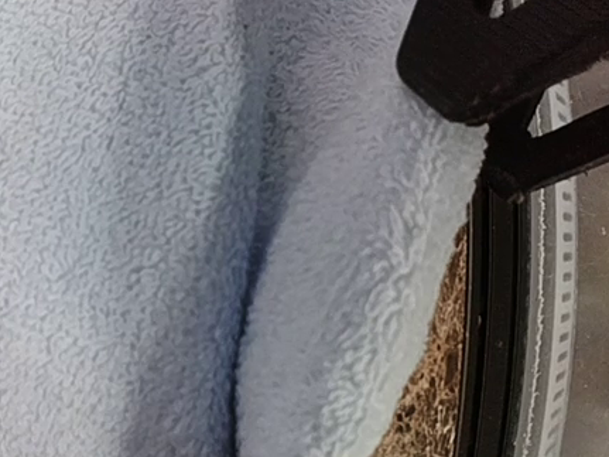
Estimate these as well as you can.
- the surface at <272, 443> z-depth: 70 millimetres
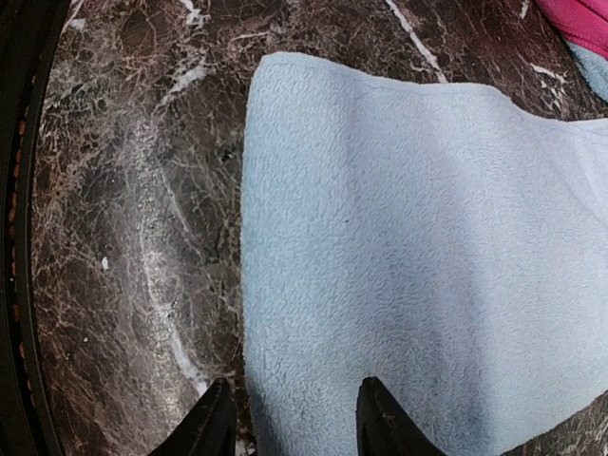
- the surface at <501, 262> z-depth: 117 millimetres
